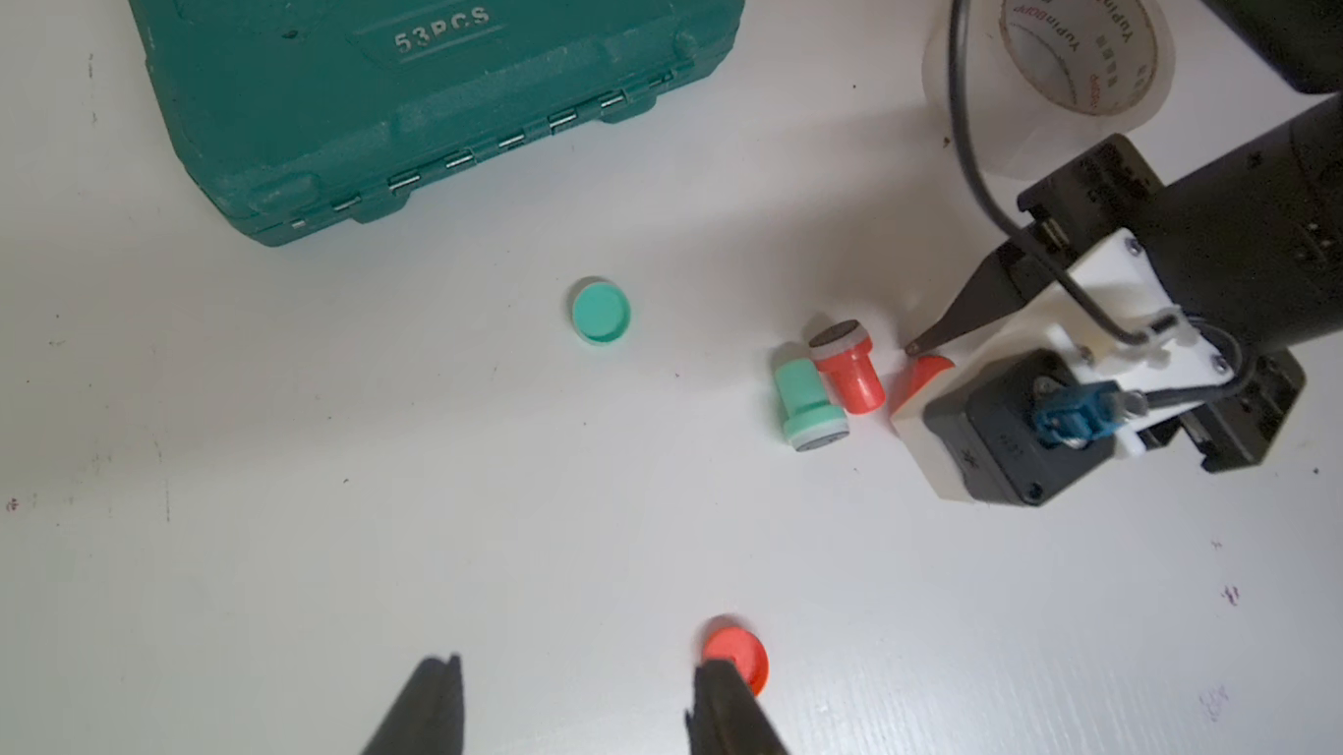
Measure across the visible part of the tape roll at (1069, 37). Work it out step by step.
Physical span ≈ 9.4 cm
Edges: (968, 58), (1173, 58)
Span in the image = 1173 - 968 = 205 px
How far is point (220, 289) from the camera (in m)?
0.286
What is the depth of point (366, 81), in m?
0.256
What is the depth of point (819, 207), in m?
0.323
